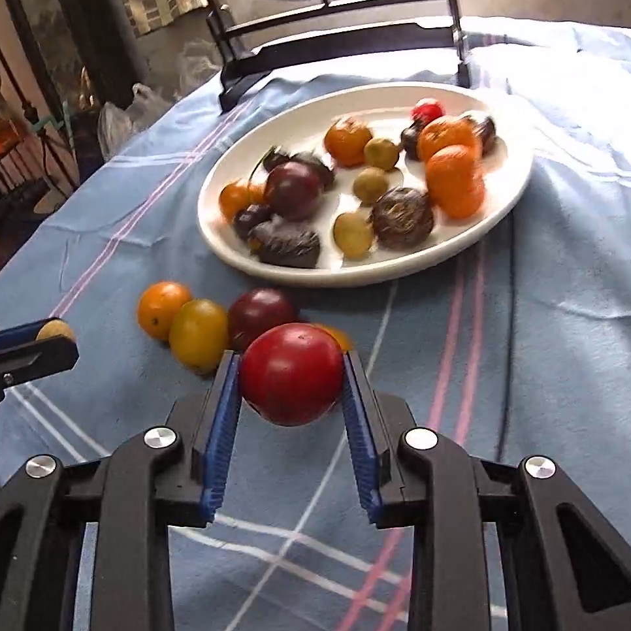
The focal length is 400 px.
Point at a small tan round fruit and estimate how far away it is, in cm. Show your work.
Position in the image: (353, 233)
Edges: (333, 235), (373, 235)
Apparent size = 373 - 333 = 40 px
Real size ≈ 2.4 cm
Depth = focal length · real size / apparent size = 400 · 2.4 / 40 = 24.0 cm
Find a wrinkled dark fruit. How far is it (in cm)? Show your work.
Position in the image: (404, 215)
Edges: (373, 226), (432, 210)
Apparent size = √((432 - 373)² + (226 - 210)²) = 61 px
Real size ≈ 3.8 cm
Depth = focal length · real size / apparent size = 400 · 3.8 / 61 = 24.9 cm
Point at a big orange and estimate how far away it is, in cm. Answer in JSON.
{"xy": [443, 133], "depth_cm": 25.5}
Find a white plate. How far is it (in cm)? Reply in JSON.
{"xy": [385, 106], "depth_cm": 36.5}
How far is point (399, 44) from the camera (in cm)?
47.4
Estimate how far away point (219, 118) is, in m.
0.548
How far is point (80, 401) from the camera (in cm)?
23.8
